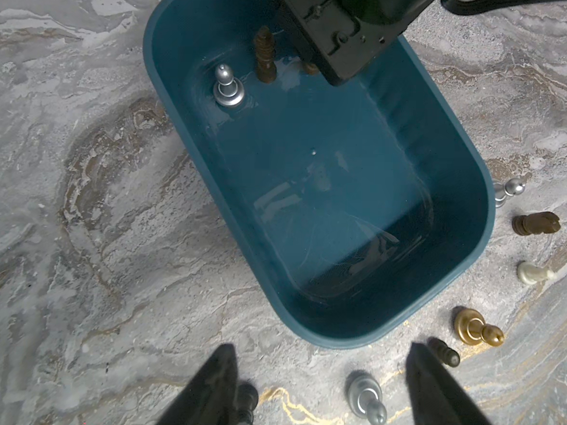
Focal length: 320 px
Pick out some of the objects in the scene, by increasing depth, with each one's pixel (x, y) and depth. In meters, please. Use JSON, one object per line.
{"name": "brown wooden chess piece", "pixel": [264, 44], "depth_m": 0.232}
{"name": "brown wooden chess piece", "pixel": [547, 222], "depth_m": 0.252}
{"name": "white chess piece", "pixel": [528, 273], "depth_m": 0.264}

